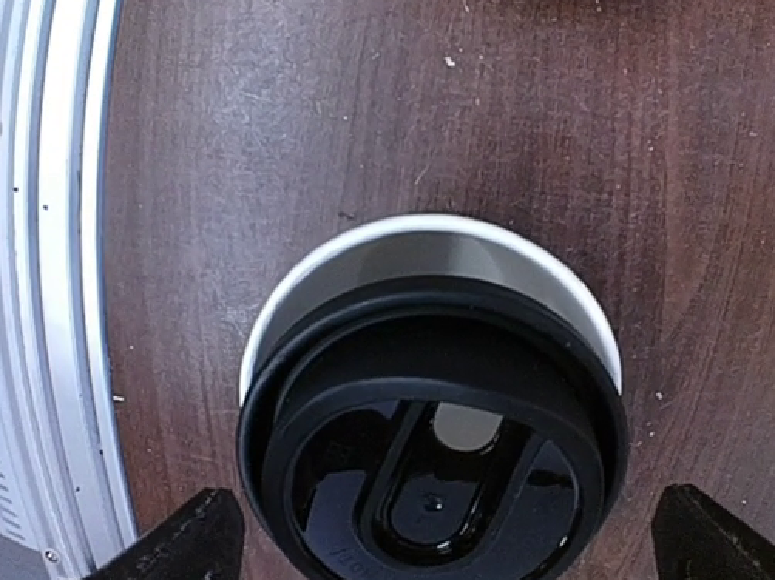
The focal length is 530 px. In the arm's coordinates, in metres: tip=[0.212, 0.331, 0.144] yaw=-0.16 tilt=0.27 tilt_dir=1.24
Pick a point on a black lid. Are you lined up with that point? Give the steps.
Black lid: pixel (409, 525)
Where the gripper would land: (447, 507)
Error right in the image ≈ -0.007 m
Error up in the image ≈ -0.004 m
Image right, in the arm's axes = (cos(yaw), sin(yaw)) = (cos(-0.16), sin(-0.16)) = (0.987, -0.159)
Image up, in the arm's axes = (-sin(yaw), cos(yaw)) = (0.159, 0.987)
Move = error right × image right + error up × image up = -0.007 × (0.987, -0.159) + (-0.004) × (0.159, 0.987) = (-0.008, -0.003) m
Goal = tip + move = (0.212, 0.331) + (-0.008, -0.003) = (0.204, 0.328) m
Length of the move = √((-0.008)² + (-0.003)²) = 0.009 m
Lined up (within 0.02 m)? 0.009 < 0.02, so yes
